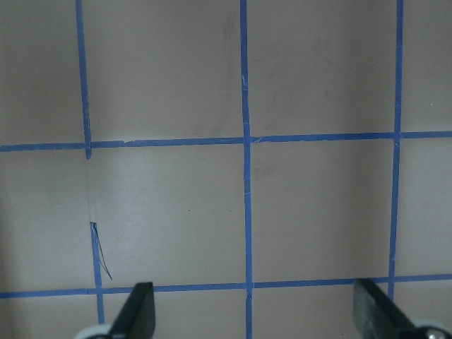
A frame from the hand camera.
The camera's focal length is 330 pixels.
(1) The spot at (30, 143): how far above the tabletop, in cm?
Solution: 0.0 cm
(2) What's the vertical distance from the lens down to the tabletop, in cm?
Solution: 51.6 cm
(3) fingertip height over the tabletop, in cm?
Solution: 36.5 cm
